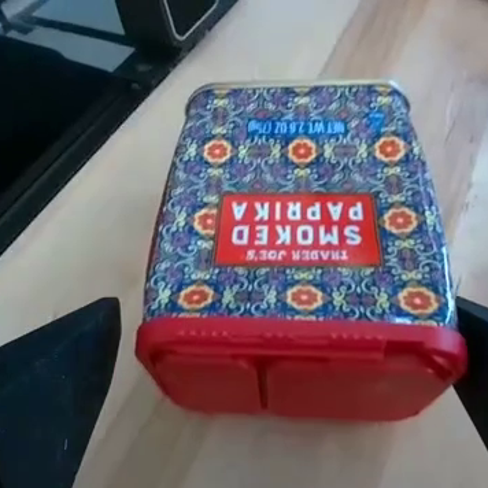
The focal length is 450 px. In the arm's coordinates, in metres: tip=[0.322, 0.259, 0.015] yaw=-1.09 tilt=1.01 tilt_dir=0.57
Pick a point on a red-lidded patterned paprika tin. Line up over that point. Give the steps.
Red-lidded patterned paprika tin: pixel (299, 247)
Where the gripper would land: (288, 320)
Error right in the image ≈ 0.004 m
Error up in the image ≈ 0.008 m
Image right, in the arm's axes = (cos(yaw), sin(yaw)) = (cos(-1.09), sin(-1.09)) = (0.462, -0.887)
Image up, in the arm's axes = (-sin(yaw), cos(yaw)) = (0.887, 0.462)
Move = error right × image right + error up × image up = 0.004 × (0.462, -0.887) + 0.008 × (0.887, 0.462) = (0.009, 0.000) m
Goal = tip + move = (0.322, 0.259) + (0.009, 0.000) = (0.331, 0.259) m
Length of the move = √(0.009² + 0.000²) = 0.009 m
Lined up to begin with (within 0.02 m)? 0.009 < 0.02, so yes
